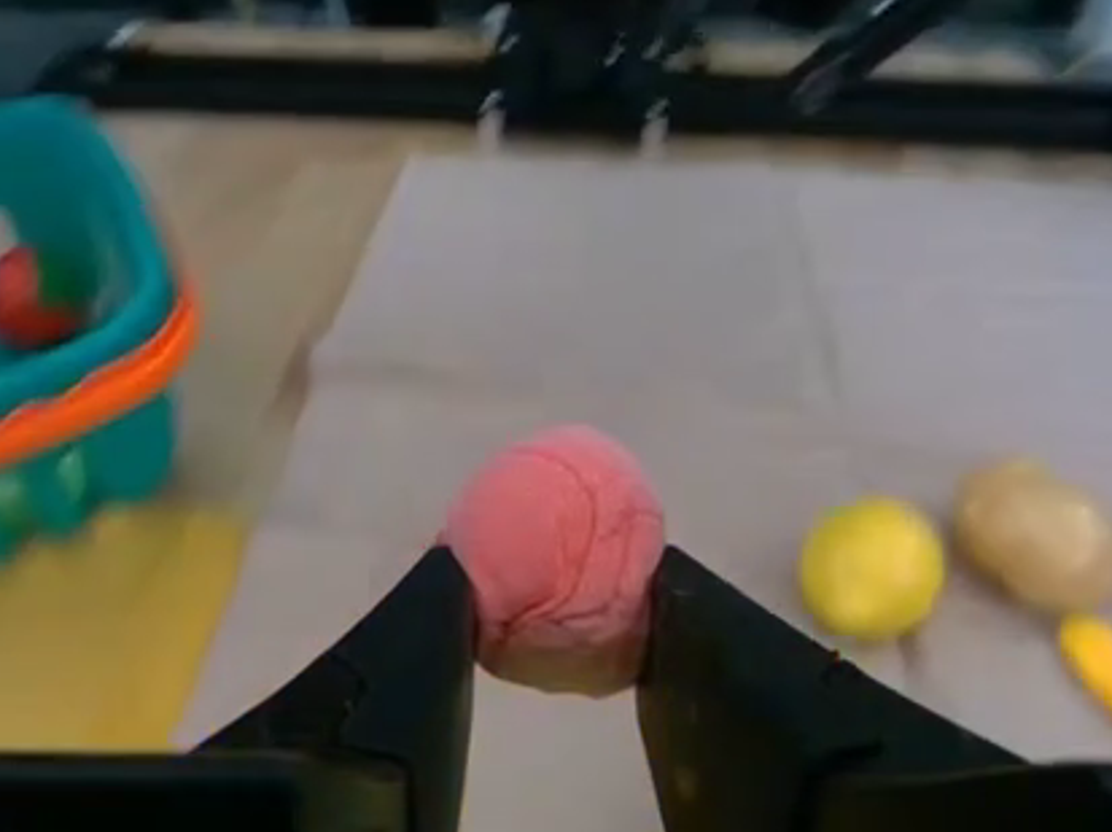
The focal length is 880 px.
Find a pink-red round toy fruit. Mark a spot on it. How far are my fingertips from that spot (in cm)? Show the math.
Where the fingertips would meet: at (557, 592), depth ≈ 11.0 cm
Pink-red round toy fruit: at (553, 572), depth ≈ 9.3 cm
Ahead = object depth - fingertip depth = 9.3 - 11.0 = -1.7 cm
Right of the fingertips ≈ -0.2 cm
Down from the fingertips ≈ -0.5 cm
Straight-line distance = sqrt(ahead^2 + right^2 + down^2) = sqrt((-1.7)^2 + (-0.2)^2 + (-0.5)^2) = 1.8 cm
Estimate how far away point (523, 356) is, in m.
0.399
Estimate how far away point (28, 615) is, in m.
0.298
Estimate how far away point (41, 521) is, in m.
0.305
